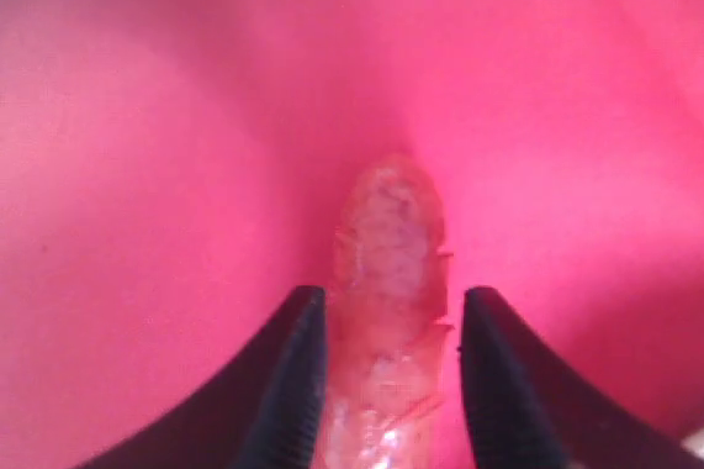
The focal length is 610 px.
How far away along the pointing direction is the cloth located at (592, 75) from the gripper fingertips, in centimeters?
Approx. 4.7 cm.
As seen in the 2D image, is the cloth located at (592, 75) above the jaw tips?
Yes.
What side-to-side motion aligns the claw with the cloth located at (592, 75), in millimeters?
Right by 48 mm.
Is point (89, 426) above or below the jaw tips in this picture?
Below.
